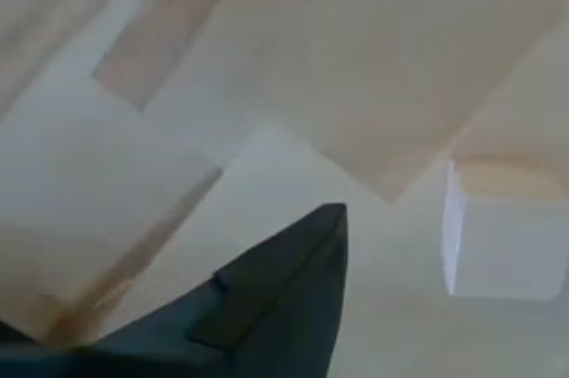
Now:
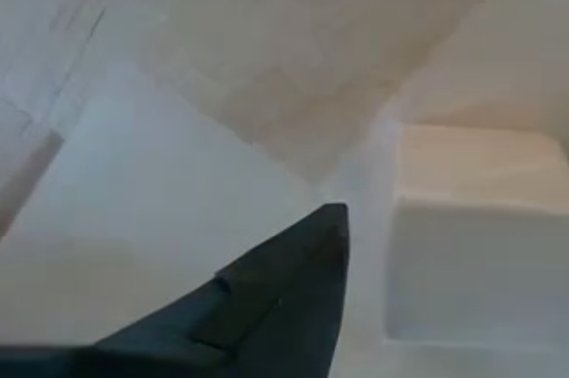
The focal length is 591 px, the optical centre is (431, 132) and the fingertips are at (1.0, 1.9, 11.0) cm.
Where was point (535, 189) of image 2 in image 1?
[541, 197]
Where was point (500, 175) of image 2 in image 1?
[525, 186]
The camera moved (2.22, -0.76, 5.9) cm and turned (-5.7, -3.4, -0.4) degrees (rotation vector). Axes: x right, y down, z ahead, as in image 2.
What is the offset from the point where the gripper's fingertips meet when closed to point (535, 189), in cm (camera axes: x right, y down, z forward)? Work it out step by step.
In image 1: (541, 197)
Lens distortion: small
Corrected for the turn = (541, 197) rotated by (5.7, 3.4, 0.4) degrees = (577, 139)
Disparity in y = 139 - 189 = -50 px
Pixels from centre = 139 - 132 = 7 px
Depth = (focal length · move down - pixels from centre · move ahead) / disparity = (591 · (-0.76) - 7 · 5.9) / (-50) = (-449.16 - 41.3) / (-50) = -490.46 / (-50) = 9.8 cm
Right of the camera = (x - centre x) · depth / focal length = (535 - 431) · 9.8 / 591 = 1.7 cm
Down from the camera = (y - centre y) · depth / focal length = (189 - 132) · 9.8 / 591 = 0.9 cm
From the fingertips = (right, down, depth) - fingertips = (1.7, 0.9, 9.8) - (1.0, 1.9, 11.0) = (0.7, -1.0, -1.2) cm
Between the fingers? maybe
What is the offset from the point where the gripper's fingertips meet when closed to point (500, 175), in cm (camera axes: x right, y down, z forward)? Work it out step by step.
In image 1: (525, 186)
Lens distortion: small
Corrected for the turn = (525, 186) rotated by (5.7, 3.4, 0.4) degrees = (561, 128)
Disparity in x = 561 - 500 = 61 px
Pixels from centre = 561 - 431 = 130 px
Depth = (focal length · move right - pixels from centre · move ahead) / disparity = (591 · 2.22 - 130 · 5.9) / 61 = (1312.02 - 767) / 61 = 545.02 / 61 = 8.9 cm
Right of the camera = (x - centre x) · depth / focal length = (500 - 431) · 8.9 / 591 = 1.0 cm
Down from the camera = (y - centre y) · depth / focal length = (175 - 132) · 8.9 / 591 = 0.6 cm
From the fingertips = (right, down, depth) - fingertips = (1.0, 0.6, 8.9) - (1.0, 1.9, 11.0) = (0.0, -1.3, -2.1) cm
Between the fingers? no
